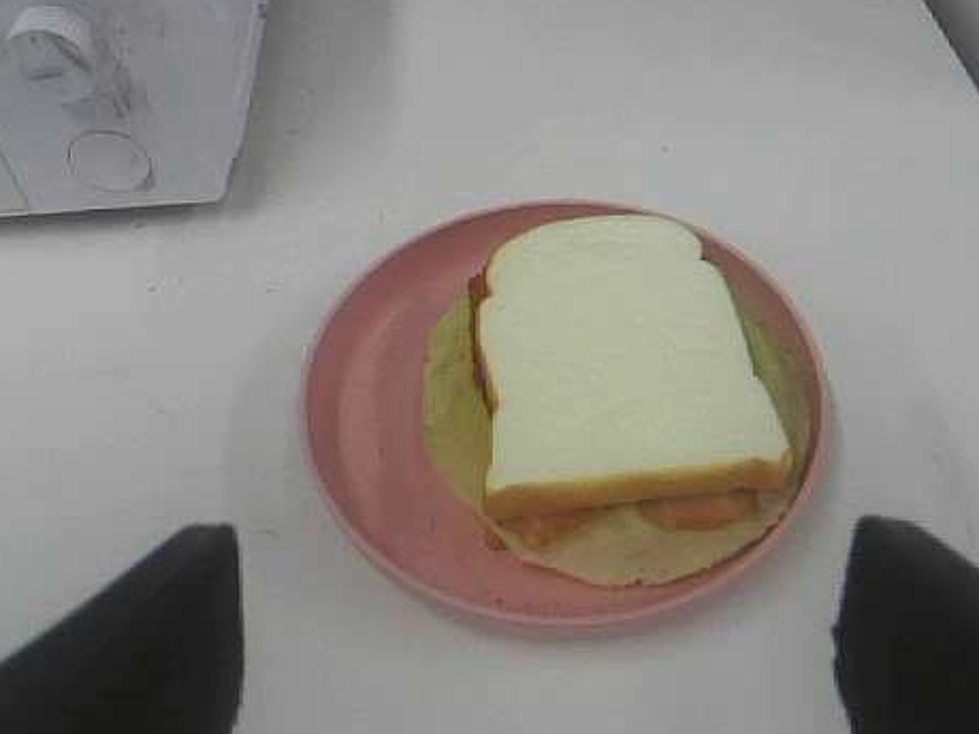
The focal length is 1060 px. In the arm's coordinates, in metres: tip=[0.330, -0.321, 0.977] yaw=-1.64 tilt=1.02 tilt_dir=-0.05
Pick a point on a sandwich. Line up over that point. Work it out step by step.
Sandwich: at (621, 417)
Going straight down, the gripper lands: below the image
Gap right in the image ≈ 0.029 m
Gap up in the image ≈ 0.157 m
Image right, in the arm's axes = (cos(yaw), sin(yaw)) = (cos(-1.64), sin(-1.64)) = (-0.069, -0.998)
Image up, in the arm's axes = (-sin(yaw), cos(yaw)) = (0.998, -0.069)
Move = gap right × image right + gap up × image up = 0.029 × (-0.069, -0.998) + 0.157 × (0.998, -0.069) = (0.155, -0.040) m
Target = tip + move = (0.330, -0.321) + (0.155, -0.040) = (0.485, -0.361) m
Length of the move = √(0.155² + (-0.040)²) = 0.160 m
Lined up before the move (within 0.02 m)? 0.160 ≥ 0.02, so no
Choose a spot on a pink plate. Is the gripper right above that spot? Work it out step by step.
Pink plate: at (372, 468)
Going straight down, the gripper lands: below the image
Gap right in the image ≈ -0.067 m
Gap up in the image ≈ 0.164 m
Image right, in the arm's axes = (cos(yaw), sin(yaw)) = (cos(-1.64), sin(-1.64)) = (-0.069, -0.998)
Image up, in the arm's axes = (-sin(yaw), cos(yaw)) = (0.998, -0.069)
Move = gap right × image right + gap up × image up = -0.067 × (-0.069, -0.998) + 0.164 × (0.998, -0.069) = (0.168, 0.056) m
Target = tip + move = (0.330, -0.321) + (0.168, 0.056) = (0.498, -0.265) m
Length of the move = √(0.168² + 0.056²) = 0.177 m
Lined up (within 0.02 m)? 0.177 ≥ 0.02, so no
